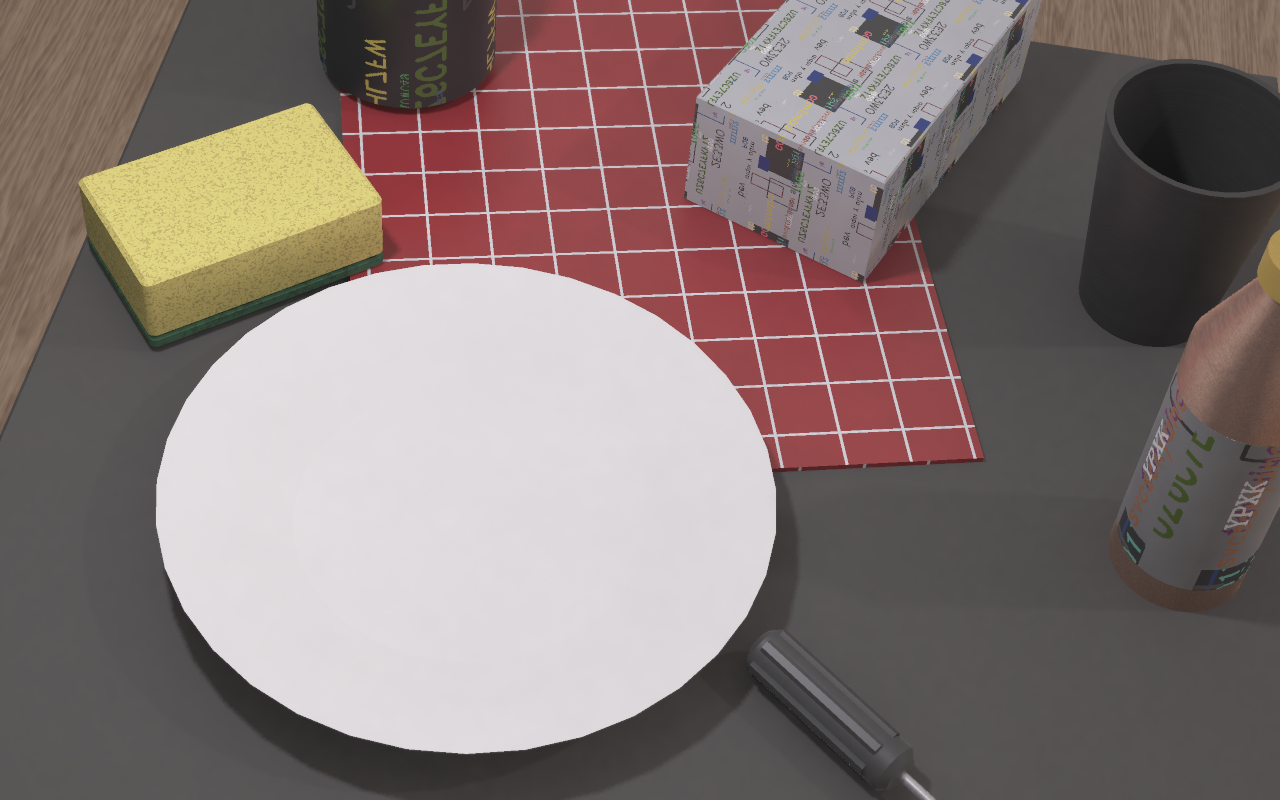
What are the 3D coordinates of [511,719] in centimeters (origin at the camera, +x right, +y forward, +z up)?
(-4.7, 79.1, -11.8)

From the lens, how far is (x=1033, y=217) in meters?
1.016

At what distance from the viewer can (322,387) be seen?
0.898m

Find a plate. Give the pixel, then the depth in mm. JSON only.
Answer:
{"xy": [466, 508], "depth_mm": 870}

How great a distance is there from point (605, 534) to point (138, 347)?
222 millimetres

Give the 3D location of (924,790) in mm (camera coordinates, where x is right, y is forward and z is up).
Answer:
(105, 793, -144)

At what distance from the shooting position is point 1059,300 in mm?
981

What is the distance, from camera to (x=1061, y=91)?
1076mm

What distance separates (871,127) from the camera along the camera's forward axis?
948 millimetres

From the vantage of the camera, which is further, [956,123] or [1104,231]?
[956,123]

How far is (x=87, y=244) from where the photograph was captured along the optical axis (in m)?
0.958

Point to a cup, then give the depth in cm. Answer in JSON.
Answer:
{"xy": [1168, 225], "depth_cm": 89.9}

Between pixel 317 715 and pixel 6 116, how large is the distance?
4.113 ft

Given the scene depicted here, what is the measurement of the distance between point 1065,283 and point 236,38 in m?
0.419

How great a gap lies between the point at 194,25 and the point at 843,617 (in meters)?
0.453

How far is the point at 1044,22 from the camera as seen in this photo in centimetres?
208.9

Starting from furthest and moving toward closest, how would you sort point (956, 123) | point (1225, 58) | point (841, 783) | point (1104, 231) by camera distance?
point (1225, 58)
point (956, 123)
point (1104, 231)
point (841, 783)

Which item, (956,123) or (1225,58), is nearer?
(956,123)

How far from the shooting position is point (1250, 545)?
2.771 feet
